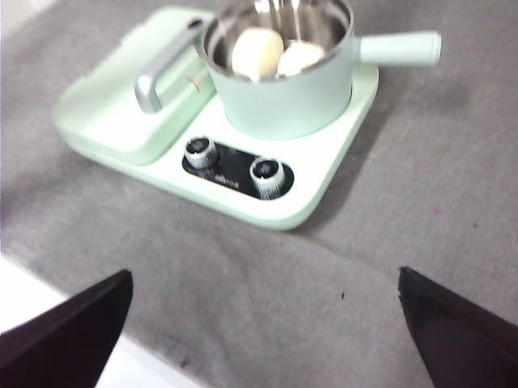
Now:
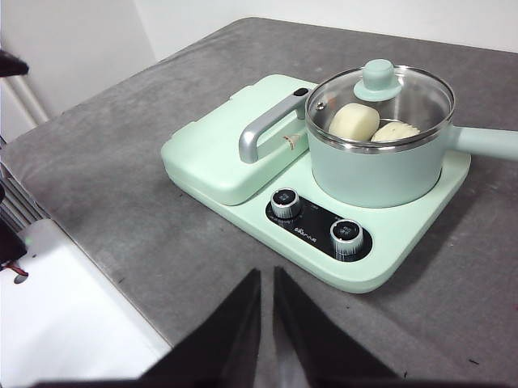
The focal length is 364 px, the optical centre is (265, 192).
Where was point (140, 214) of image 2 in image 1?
[47, 194]
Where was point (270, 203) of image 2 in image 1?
[185, 155]
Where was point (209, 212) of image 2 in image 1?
[123, 177]
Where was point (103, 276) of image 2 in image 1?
[19, 269]
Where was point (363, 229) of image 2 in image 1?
[283, 165]
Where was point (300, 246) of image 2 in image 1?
[224, 195]
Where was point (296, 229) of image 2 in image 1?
[217, 178]
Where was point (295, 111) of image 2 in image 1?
[193, 48]
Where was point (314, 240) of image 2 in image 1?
[236, 185]
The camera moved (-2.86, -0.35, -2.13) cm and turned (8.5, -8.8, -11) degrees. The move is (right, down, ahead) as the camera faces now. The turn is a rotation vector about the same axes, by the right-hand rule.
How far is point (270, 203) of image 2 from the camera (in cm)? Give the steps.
In image 1: (185, 155)
Lens distortion: small
Corrected for the turn = (185, 155) rotated by (-8.5, 8.8, 11) degrees = (245, 200)
Disparity in x = 245 - 270 = -25 px
Pixels from centre = 245 - 265 = -20 px
Depth = (focal length · move right - pixels from centre · move ahead) / disparity = (364 · (-2.86) - (-20) · (-2.13)) / (-25) = (-1041.04 - 42.6) / (-25) = -1083.64 / (-25) = 43.3 cm
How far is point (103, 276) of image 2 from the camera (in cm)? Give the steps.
In image 1: (19, 269)
Lens distortion: small
Corrected for the turn = (19, 269) rotated by (-8.5, 8.8, 11) degrees = (73, 276)
Disparity in x = 73 - 103 = -30 px
Pixels from centre = 73 - 265 = -192 px
Depth = (focal length · move right - pixels from centre · move ahead) / disparity = (364 · (-2.86) - (-192) · (-2.13)) / (-30) = (-1041.04 - 408.96) / (-30) = -1450 / (-30) = 48.3 cm
